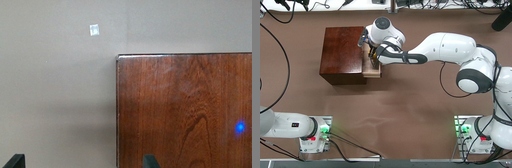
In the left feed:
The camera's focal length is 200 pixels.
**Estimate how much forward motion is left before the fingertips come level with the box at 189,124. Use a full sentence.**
The approach-axis offset between the TCP and the box at 189,124 is 20.8 centimetres.

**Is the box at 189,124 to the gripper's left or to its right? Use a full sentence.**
The lateral correction needed for the box at 189,124 is to the right.

